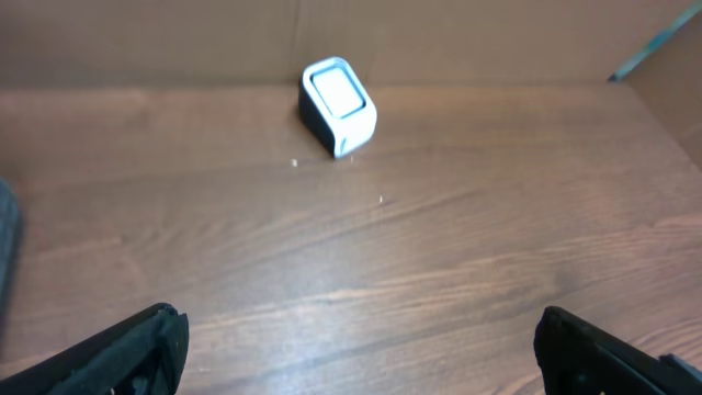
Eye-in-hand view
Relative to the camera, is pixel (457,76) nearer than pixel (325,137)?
no
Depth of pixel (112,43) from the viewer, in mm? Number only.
497
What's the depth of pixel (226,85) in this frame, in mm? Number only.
596
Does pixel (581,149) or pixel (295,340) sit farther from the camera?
pixel (581,149)
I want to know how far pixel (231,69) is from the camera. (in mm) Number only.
583
